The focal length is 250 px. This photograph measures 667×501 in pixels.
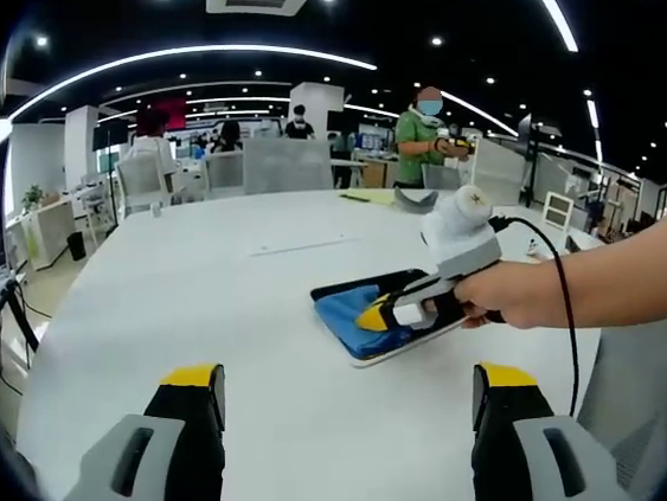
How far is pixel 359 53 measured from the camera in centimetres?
365.6

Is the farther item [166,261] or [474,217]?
[166,261]

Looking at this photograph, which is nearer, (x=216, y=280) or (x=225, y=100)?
(x=216, y=280)

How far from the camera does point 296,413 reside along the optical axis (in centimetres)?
20.0

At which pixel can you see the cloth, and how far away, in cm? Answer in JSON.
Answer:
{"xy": [346, 318], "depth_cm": 30.9}

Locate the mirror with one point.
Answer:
(366, 353)

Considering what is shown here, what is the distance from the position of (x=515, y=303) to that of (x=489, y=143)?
48.70 inches

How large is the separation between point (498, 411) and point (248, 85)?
23.407ft

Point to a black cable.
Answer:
(564, 288)

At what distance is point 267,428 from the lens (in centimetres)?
18.2

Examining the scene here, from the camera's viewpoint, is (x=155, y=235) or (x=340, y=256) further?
(x=155, y=235)

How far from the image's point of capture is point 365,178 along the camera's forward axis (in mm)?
4542

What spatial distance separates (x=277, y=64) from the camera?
4251mm

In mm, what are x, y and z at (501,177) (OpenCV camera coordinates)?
(971, -435, 1180)

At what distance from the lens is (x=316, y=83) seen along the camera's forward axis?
513.7 centimetres

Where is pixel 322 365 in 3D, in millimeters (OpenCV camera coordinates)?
(-13, 128, 261)

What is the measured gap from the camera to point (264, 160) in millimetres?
1065

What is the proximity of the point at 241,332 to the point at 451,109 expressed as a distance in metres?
6.67

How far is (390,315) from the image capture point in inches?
10.34

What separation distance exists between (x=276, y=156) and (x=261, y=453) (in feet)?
3.70
